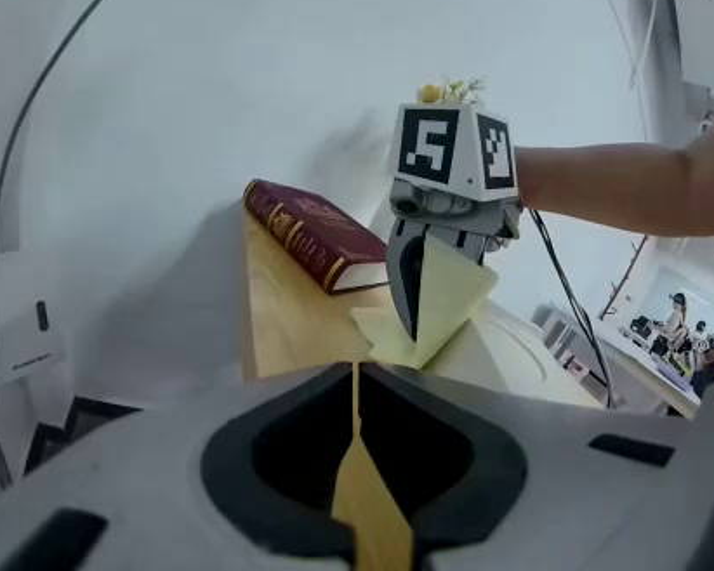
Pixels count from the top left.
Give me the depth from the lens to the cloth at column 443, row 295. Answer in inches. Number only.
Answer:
8.3
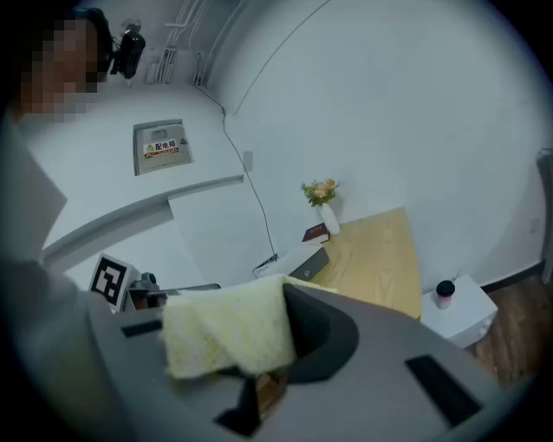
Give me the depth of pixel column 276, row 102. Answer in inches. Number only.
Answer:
30.7
